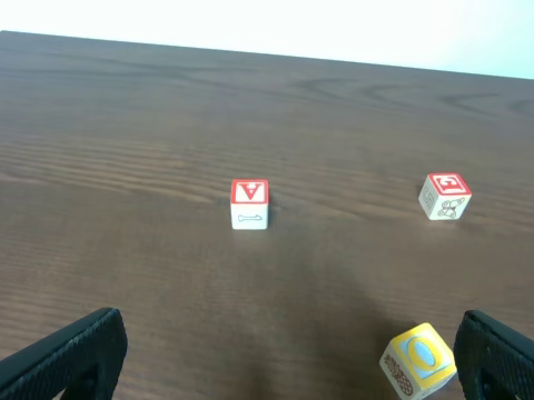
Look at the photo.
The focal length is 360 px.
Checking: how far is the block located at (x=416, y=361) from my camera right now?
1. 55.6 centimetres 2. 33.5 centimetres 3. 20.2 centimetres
3.
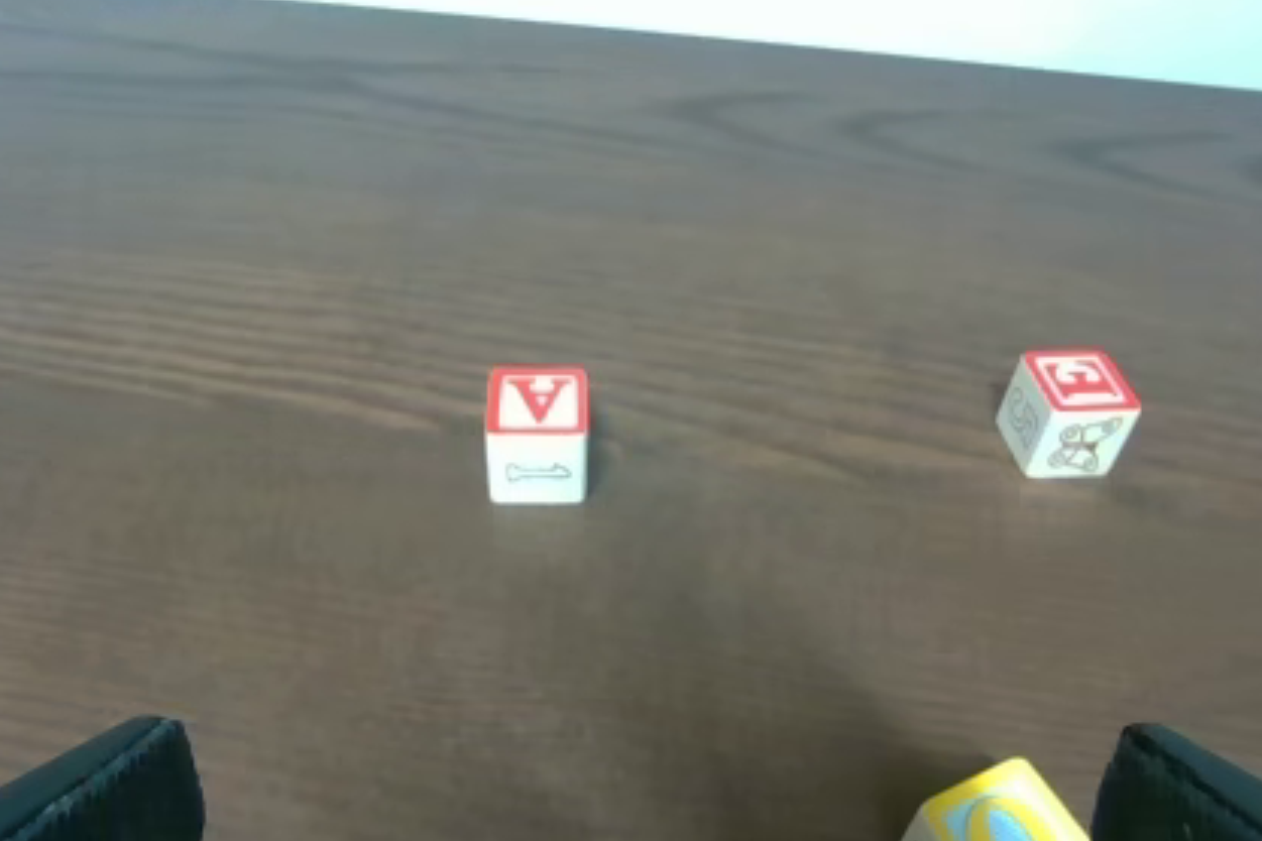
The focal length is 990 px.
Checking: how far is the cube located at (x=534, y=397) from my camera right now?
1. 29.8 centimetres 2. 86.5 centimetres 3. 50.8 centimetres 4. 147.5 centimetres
1.
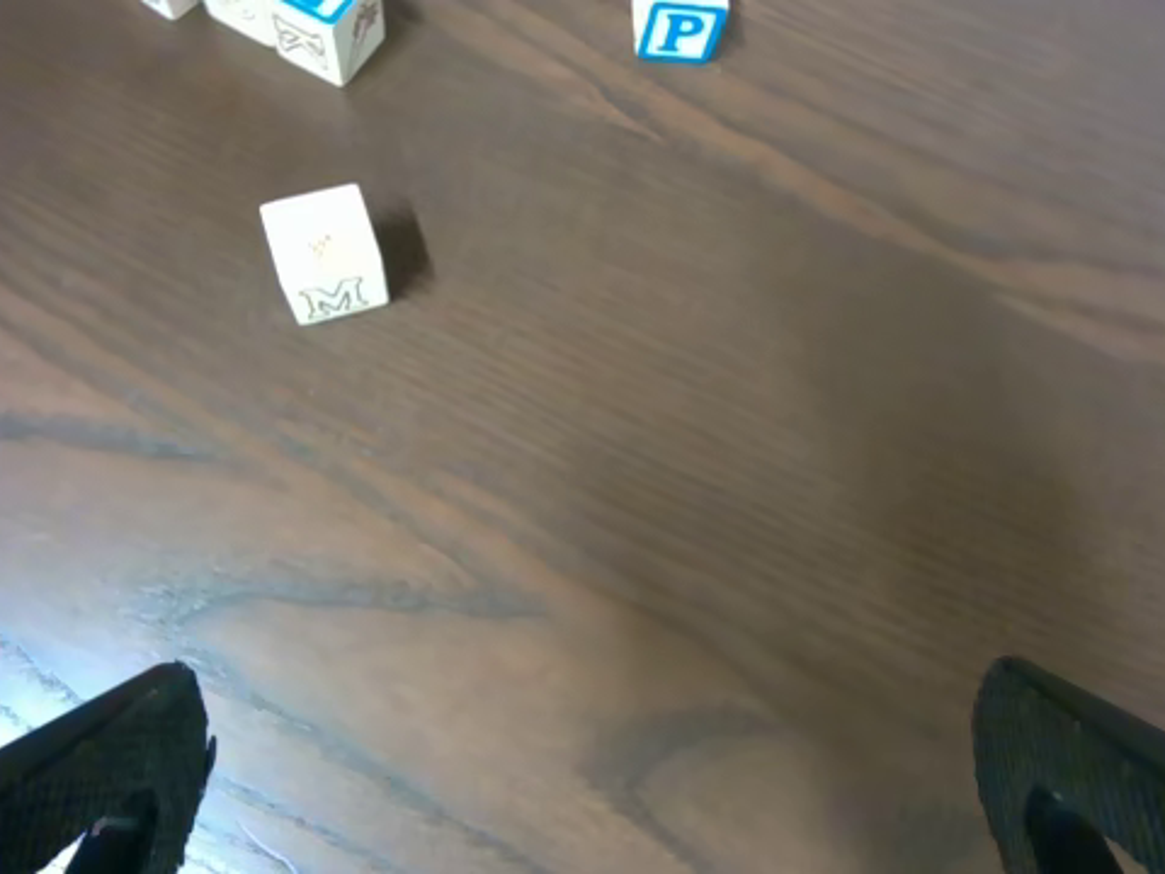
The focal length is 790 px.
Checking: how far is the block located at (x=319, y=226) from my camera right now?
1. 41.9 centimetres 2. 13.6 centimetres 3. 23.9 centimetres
3.
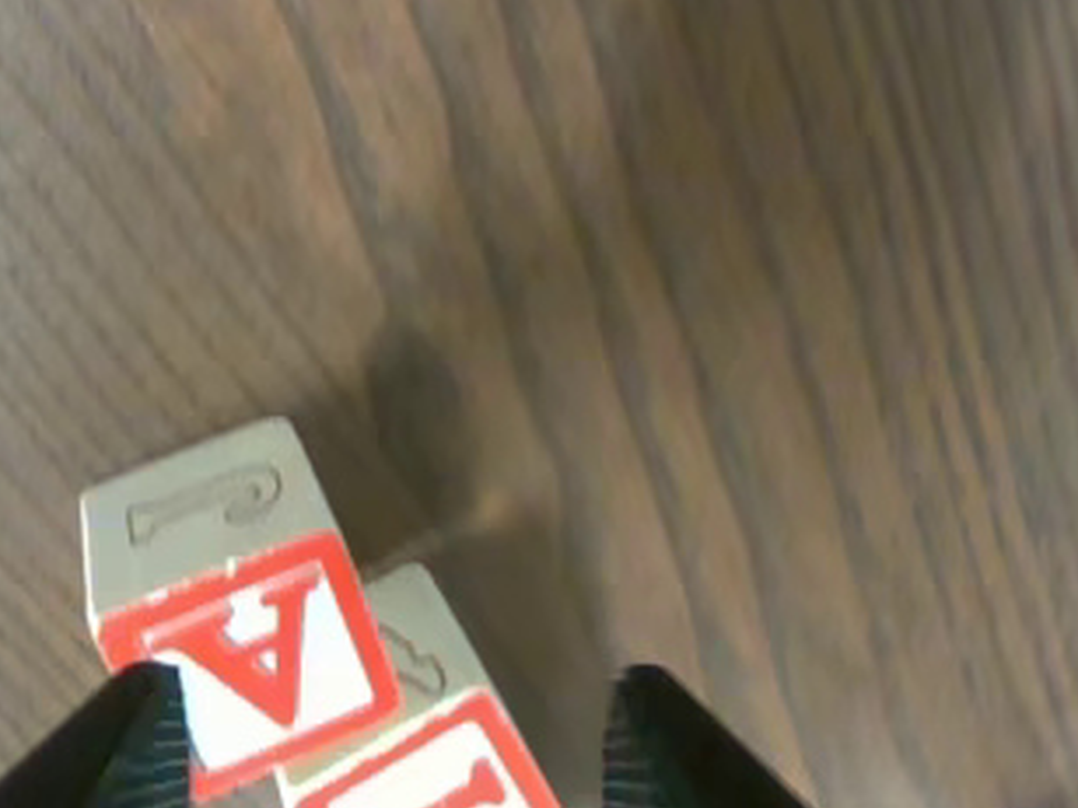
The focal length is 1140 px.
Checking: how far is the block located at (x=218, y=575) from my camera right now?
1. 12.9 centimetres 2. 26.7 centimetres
1.
